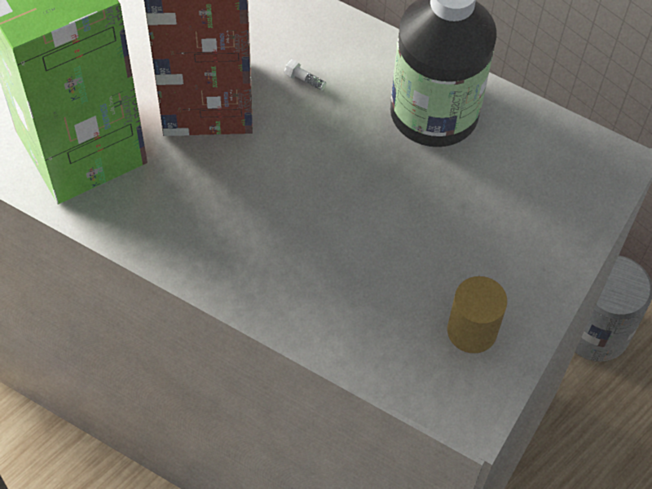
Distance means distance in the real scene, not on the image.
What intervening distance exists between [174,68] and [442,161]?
0.21 metres

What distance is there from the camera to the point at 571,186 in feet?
3.23

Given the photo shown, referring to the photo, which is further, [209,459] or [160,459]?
[160,459]

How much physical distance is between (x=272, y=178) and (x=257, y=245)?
0.06 meters

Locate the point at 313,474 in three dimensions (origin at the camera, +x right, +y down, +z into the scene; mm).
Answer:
(-10, 187, 1079)

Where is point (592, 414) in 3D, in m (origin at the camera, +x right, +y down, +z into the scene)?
(0.280, 0.178, 1.393)

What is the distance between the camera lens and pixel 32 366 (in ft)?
4.19

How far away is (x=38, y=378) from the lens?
1.30 metres

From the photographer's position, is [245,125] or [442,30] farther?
[245,125]

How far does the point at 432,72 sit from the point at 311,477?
0.36m

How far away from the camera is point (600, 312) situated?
4.368ft

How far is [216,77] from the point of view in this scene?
93.4cm

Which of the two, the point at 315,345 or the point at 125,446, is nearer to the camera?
the point at 315,345

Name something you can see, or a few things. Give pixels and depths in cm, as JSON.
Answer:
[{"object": "can", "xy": [617, 312], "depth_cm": 132.9}, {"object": "bolt", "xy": [303, 75], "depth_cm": 101.5}]

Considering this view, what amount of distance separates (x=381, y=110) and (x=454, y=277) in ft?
0.50

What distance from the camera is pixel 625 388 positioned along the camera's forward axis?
140.8 cm

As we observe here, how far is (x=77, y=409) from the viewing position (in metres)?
1.31

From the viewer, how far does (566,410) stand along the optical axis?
1.39 metres
